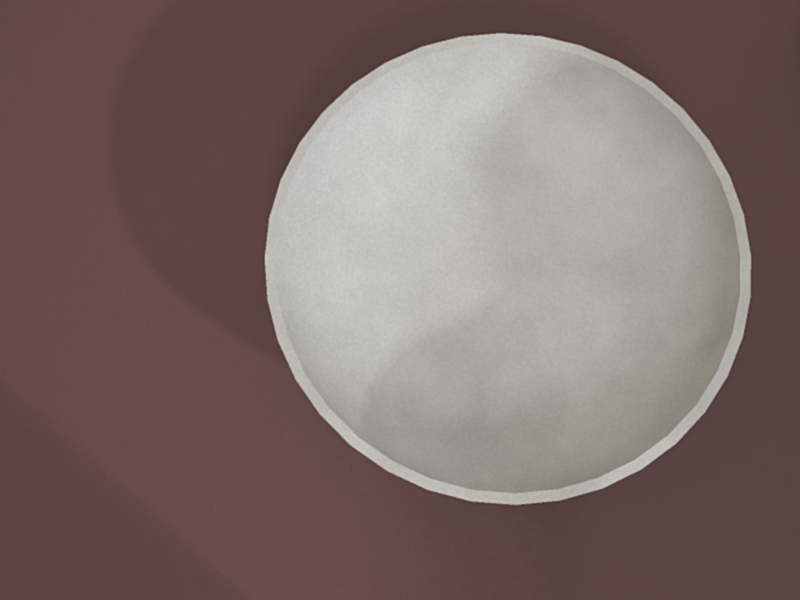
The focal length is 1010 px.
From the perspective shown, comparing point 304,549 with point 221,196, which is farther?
point 221,196

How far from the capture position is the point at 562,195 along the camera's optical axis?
32.2cm

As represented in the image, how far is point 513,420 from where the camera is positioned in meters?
0.30

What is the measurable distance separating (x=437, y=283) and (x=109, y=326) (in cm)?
10.4

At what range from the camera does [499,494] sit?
27.2 cm

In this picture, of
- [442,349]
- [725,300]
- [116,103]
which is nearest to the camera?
[725,300]

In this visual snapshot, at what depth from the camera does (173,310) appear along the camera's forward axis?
0.32 m

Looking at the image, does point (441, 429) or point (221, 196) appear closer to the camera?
point (441, 429)

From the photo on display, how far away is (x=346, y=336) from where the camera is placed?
1.000 feet

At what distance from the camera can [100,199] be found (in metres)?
0.33

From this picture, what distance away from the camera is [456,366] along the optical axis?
0.31 metres

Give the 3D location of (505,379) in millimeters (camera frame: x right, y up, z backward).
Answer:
(32, -24, -309)

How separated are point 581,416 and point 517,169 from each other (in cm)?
8.2

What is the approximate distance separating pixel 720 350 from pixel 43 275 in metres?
0.21

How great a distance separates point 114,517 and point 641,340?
16.8 cm

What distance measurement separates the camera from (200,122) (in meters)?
0.33

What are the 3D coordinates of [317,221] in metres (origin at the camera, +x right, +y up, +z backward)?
(-0.025, 0.024, -0.305)

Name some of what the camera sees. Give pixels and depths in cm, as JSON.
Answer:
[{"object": "bowl", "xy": [508, 269], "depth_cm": 31.7}]
